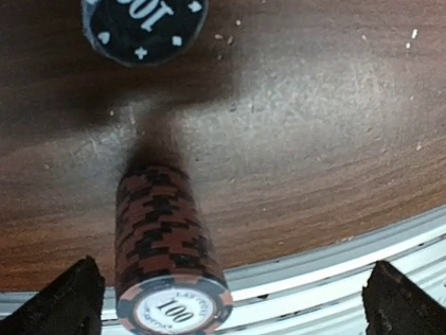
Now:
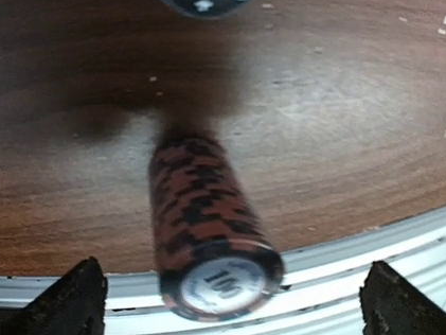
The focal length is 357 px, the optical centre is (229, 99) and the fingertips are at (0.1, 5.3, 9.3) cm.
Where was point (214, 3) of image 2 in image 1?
[150, 51]
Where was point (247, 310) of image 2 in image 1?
[202, 331]
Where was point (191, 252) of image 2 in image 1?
[139, 285]
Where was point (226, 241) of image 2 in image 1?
[169, 276]
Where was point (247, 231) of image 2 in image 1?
[191, 265]
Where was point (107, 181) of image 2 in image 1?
[81, 207]
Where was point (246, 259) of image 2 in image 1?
[191, 290]
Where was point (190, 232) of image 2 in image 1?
[139, 266]
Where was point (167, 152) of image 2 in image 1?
[130, 180]
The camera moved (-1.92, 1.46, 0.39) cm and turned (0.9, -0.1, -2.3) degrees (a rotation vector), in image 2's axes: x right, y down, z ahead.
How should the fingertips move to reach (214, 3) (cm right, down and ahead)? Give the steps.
Match in image 1: (150, 51)
Lens distortion: small
With the camera's turn undone = (150, 51) rotated by (-0.9, 0.1, 2.3) degrees = (153, 54)
Parallax in x = 153 - 214 = -61 px
Pixels from centre = 153 - 229 = -76 px
Depth = (focal length × move right - pixels from centre × move ahead) / parallax = (357 × (-1.92) - (-76) × 0.39) / (-61) = (-685.44 - (-29.64)) / (-61) = -655.8 / (-61) = 10.8 cm
Right of the camera = (x - centre x) × depth / focal length = (214 - 229) × 10.8 / 357 = -0.5 cm
Down from the camera = (y - centre y) × depth / focal length = (3 - 99) × 10.8 / 357 = -2.9 cm
From the fingertips = (right, down, depth) - fingertips = (-0.5, -2.9, 10.8) - (0.1, 5.3, 9.3) = (-0.6, -8.2, 1.5) cm
Would closing now pinch that exact spot? no
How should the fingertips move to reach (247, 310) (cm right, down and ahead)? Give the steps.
Match in image 1: (202, 331)
Lens distortion: too large to triangulate
Depth by eye ≈ 10.5 cm
Right of the camera ≈ 0.6 cm
Down from the camera ≈ 7.0 cm
From the fingertips = (right, down, depth) - fingertips = (0.6, 7.0, 10.5) - (0.1, 5.3, 9.3) = (0.5, 1.7, 1.2) cm
Would closing now pinch that exact spot? no
